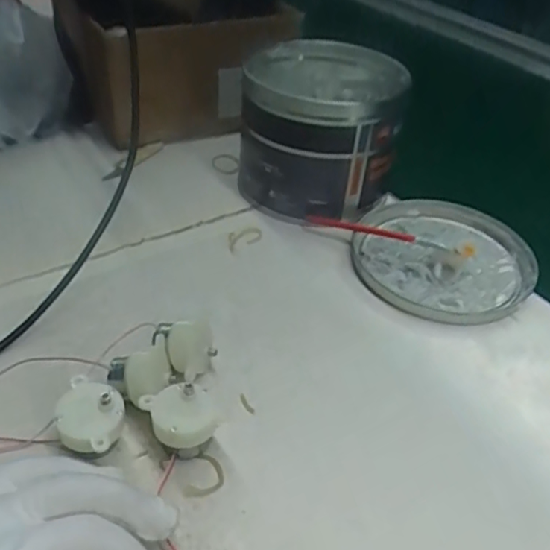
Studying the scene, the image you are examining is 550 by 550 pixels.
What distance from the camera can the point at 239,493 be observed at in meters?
0.275

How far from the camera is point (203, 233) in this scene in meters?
0.434

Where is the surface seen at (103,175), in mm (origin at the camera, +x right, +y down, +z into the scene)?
(-144, -83, 481)

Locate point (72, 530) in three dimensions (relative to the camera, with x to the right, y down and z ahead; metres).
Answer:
(-0.076, 0.096, 0.216)

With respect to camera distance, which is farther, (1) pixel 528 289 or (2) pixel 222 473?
(1) pixel 528 289

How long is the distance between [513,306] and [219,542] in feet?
0.820

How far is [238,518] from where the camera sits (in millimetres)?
266

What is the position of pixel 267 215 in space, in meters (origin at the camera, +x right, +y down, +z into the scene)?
(-0.006, -0.048, 0.456)

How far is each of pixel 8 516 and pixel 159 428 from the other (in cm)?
7.4

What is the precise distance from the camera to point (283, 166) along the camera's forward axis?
430mm

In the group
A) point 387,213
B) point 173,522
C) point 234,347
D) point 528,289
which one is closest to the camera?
point 173,522

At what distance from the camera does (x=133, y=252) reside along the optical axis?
41.5cm

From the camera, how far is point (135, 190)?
424 mm

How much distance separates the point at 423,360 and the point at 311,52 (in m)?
0.278

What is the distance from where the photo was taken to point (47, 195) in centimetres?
49.7

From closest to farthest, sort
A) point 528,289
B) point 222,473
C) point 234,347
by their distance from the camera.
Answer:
point 222,473 < point 234,347 < point 528,289

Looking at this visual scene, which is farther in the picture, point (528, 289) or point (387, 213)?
point (387, 213)

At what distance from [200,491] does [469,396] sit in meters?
0.161

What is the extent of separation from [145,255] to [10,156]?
158 millimetres

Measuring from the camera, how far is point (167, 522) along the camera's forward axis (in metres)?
0.243

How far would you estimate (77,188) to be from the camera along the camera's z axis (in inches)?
19.44

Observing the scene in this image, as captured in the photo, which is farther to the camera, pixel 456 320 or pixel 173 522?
pixel 456 320

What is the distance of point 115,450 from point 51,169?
281 mm
